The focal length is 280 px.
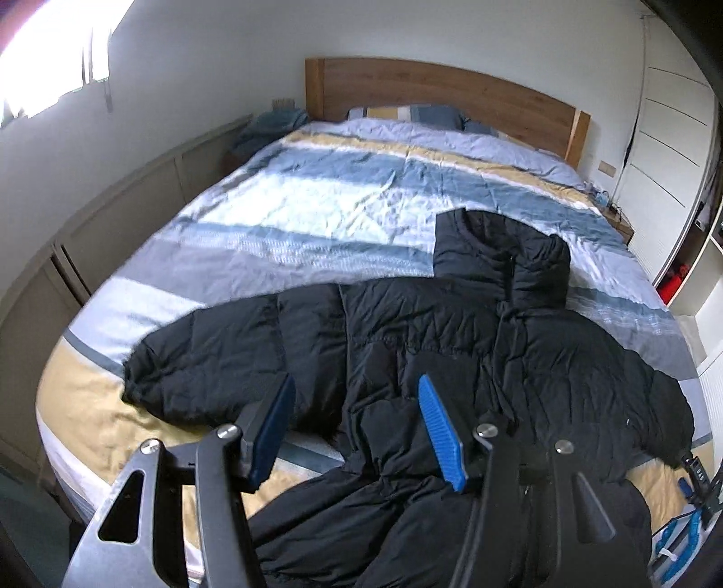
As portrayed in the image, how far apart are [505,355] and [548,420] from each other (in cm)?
12.2

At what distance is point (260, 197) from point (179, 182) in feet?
2.919

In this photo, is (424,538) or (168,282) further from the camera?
(168,282)

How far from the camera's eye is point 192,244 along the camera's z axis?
0.571 meters

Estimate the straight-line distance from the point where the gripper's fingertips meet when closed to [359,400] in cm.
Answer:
19.0

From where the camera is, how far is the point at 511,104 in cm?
116.4

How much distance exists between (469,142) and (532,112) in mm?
615

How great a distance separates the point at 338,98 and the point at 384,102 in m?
0.294

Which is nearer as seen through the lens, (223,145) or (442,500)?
(442,500)

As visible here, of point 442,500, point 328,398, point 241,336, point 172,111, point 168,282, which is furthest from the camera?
point 172,111

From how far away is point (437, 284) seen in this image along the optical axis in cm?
42.5

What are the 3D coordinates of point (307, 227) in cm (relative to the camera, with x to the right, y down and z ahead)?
(-11.8, -17.9, 62.4)

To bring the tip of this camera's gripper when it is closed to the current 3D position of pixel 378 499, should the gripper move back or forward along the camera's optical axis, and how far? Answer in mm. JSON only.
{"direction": "forward", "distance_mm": 96}

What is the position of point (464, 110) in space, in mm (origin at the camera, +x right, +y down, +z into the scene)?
(643, -1170, 1281)

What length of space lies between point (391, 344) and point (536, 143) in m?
1.788

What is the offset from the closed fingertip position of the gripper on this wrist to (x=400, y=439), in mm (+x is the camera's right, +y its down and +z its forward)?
(45, 106, 133)

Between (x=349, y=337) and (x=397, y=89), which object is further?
(x=397, y=89)

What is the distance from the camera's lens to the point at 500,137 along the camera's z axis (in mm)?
1224

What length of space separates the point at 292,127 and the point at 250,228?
1093 mm

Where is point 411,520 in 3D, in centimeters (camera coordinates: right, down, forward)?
(5.1, 20.7, 20.3)

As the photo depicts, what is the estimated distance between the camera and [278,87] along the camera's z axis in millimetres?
1403

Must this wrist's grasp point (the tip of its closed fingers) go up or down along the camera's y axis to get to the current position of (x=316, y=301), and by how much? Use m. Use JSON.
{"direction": "up", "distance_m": 0.039}

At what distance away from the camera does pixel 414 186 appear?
82.1 centimetres

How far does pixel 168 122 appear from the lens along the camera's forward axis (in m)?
0.899

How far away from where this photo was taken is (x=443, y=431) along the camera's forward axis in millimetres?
81

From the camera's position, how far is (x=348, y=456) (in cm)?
27.8

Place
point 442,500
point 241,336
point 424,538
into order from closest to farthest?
point 424,538 < point 442,500 < point 241,336
